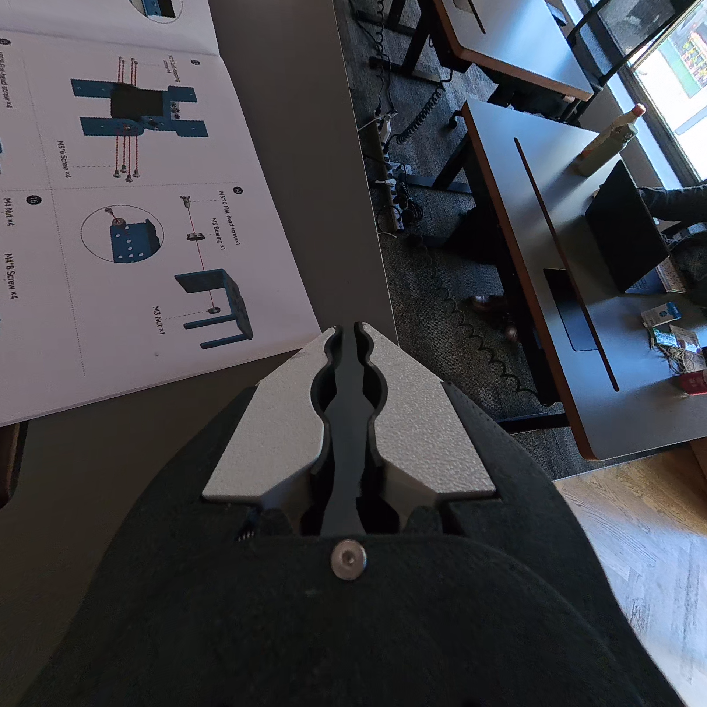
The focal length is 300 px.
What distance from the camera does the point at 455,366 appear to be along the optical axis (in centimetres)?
144.4

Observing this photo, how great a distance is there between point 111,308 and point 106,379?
3.2 cm

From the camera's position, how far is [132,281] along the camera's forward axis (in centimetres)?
13.6

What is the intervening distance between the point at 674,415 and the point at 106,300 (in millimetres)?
1236

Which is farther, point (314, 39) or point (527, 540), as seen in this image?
point (314, 39)

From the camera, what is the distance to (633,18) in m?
1.529

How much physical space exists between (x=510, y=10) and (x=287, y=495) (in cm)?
220.2

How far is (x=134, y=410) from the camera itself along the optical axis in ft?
0.397

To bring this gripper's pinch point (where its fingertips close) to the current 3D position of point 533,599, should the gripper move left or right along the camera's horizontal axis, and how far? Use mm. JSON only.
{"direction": "right", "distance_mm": 29}

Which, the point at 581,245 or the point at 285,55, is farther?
the point at 581,245

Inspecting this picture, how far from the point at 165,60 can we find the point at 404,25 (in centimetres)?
313.7

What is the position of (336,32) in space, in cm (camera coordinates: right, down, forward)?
(-1.4, -26.8, 24.8)

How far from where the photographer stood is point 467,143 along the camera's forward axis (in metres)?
1.559

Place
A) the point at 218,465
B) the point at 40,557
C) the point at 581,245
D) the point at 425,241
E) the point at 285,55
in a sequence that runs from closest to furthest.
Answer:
the point at 218,465
the point at 40,557
the point at 285,55
the point at 581,245
the point at 425,241

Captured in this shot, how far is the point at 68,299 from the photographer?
0.126m

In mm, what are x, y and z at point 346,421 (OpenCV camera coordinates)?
(-4, 34, 146)

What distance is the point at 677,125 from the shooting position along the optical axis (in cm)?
223.0

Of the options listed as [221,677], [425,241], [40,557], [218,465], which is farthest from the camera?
[425,241]

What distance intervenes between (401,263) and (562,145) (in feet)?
2.488

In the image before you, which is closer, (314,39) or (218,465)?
(218,465)

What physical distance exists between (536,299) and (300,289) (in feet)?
2.799

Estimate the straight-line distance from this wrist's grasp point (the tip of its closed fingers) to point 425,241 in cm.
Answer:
164.2

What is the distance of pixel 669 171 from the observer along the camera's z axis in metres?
2.189

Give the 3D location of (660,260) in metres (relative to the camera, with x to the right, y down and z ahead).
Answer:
(0.785, -0.239, 0.760)

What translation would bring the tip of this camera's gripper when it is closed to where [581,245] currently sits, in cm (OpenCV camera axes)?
(73.4, -33.6, 80.1)

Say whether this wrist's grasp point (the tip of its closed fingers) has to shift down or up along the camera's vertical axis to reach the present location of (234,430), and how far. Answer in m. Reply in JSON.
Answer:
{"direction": "down", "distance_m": 0.034}

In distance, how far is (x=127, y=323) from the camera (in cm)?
13.0
